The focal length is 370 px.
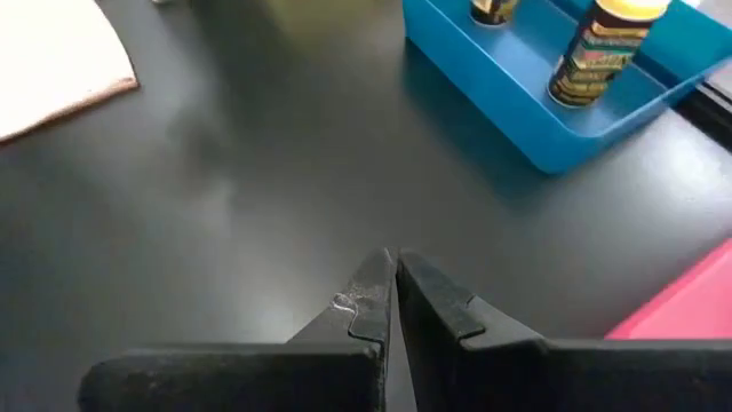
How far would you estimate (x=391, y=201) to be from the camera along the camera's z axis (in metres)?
0.326

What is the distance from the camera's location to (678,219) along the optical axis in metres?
0.303

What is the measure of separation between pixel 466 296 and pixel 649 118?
361 mm

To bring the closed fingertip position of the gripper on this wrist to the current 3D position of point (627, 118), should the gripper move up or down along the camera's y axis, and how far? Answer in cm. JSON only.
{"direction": "up", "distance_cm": 8.1}

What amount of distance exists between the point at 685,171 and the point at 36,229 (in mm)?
578

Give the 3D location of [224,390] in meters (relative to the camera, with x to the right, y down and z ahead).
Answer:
(-0.013, 0.018, 0.036)

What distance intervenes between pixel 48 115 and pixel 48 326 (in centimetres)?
22.7

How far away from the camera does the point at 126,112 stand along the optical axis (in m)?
0.392

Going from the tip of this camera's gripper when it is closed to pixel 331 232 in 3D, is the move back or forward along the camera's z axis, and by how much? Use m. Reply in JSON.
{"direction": "forward", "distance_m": 0.207}

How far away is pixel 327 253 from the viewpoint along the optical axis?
30.7cm

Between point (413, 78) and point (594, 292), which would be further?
point (413, 78)

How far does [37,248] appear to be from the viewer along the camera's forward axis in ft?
1.064

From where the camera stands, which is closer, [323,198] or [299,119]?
[323,198]

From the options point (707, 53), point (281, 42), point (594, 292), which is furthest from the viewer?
point (281, 42)

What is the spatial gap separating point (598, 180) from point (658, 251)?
7.2cm

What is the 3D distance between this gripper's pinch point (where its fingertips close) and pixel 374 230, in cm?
20.5

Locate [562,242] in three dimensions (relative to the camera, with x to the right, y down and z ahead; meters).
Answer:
(0.159, 0.030, 0.300)

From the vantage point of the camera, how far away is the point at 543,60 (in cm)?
39.0

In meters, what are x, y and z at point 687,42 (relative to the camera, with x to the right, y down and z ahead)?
(0.292, -0.146, 0.334)

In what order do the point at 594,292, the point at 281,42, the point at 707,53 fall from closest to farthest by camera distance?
the point at 594,292 → the point at 707,53 → the point at 281,42

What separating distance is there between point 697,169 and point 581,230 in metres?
0.125

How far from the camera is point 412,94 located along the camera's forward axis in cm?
38.1

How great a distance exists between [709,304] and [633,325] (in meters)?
0.057

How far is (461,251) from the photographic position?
0.991 feet

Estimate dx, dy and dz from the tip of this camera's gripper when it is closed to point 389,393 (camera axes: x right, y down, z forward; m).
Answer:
(0.007, 0.112, 0.149)

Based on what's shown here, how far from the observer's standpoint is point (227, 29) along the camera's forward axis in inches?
17.51
